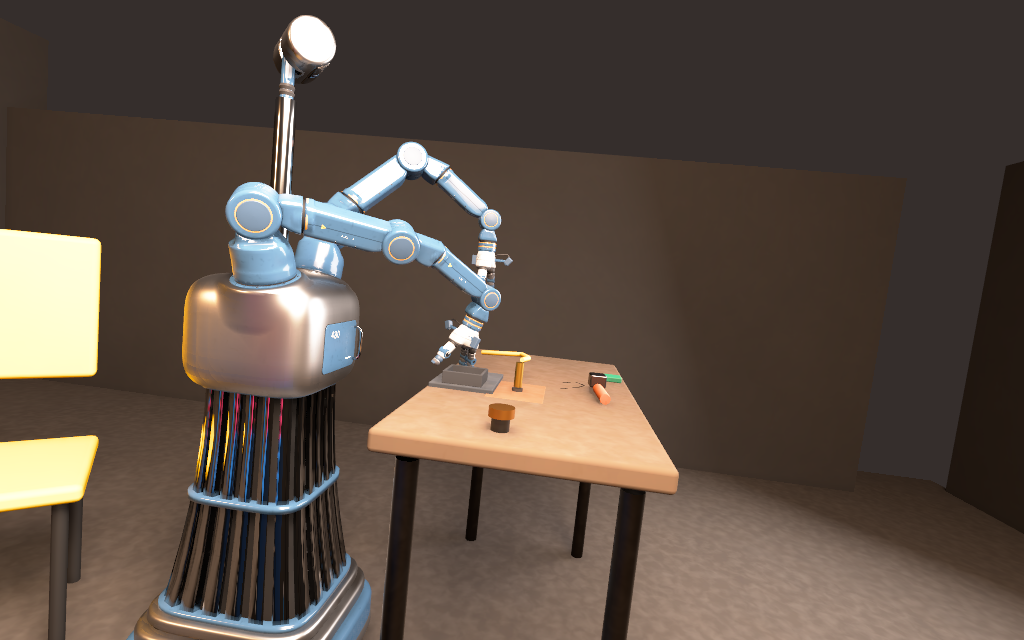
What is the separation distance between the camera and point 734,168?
313.7cm

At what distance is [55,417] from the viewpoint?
304.3 centimetres

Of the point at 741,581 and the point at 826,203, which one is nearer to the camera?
the point at 741,581

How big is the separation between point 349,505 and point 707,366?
2.311 metres

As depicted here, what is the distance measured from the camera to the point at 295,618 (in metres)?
1.251

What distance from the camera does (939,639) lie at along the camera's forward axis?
180.6 centimetres

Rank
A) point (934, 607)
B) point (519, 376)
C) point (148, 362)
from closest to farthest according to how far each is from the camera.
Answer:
point (519, 376), point (934, 607), point (148, 362)

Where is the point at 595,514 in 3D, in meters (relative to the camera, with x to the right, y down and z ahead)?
(0.423, 0.985, 2.509)

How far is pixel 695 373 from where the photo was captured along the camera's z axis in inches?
128.21

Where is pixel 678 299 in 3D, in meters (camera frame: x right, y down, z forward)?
(1.087, -0.134, 3.233)

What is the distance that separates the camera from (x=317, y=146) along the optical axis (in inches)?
134.43

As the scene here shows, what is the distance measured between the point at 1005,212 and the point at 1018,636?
2621mm

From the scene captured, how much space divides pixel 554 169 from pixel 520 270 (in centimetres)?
69.7

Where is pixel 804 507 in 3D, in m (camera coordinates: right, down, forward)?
(1.697, 1.088, 2.874)

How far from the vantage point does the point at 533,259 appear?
331.4 centimetres

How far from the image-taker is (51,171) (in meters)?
3.642

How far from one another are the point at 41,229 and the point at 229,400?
12.569 ft

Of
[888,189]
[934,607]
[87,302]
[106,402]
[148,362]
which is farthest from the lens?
[148,362]

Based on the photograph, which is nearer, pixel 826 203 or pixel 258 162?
pixel 826 203

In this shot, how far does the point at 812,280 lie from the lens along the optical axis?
3.137 m

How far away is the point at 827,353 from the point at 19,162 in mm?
5842

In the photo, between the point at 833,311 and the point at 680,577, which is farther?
the point at 833,311

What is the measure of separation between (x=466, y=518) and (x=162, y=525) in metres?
1.250
